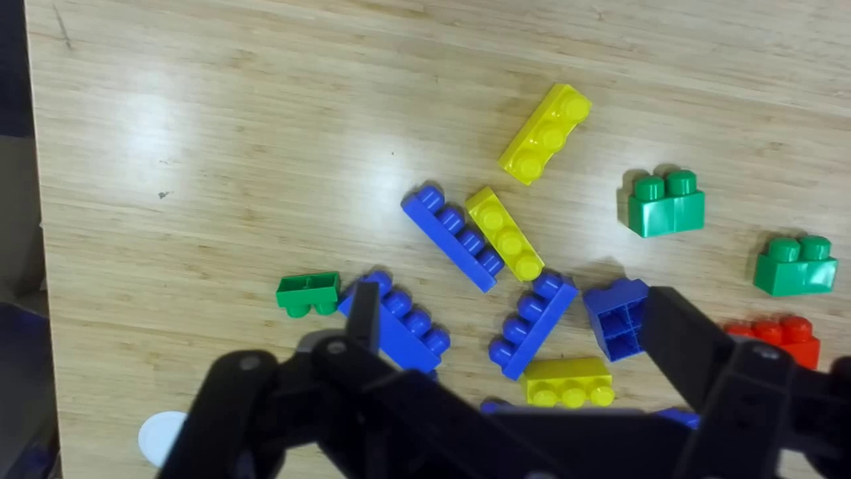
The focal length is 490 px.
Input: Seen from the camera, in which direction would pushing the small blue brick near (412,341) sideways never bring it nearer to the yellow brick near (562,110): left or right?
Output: Left.
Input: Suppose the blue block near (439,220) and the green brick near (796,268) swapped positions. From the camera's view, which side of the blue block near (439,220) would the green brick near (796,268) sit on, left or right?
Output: Left.
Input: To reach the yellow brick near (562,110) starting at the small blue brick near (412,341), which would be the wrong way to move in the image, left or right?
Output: Left.
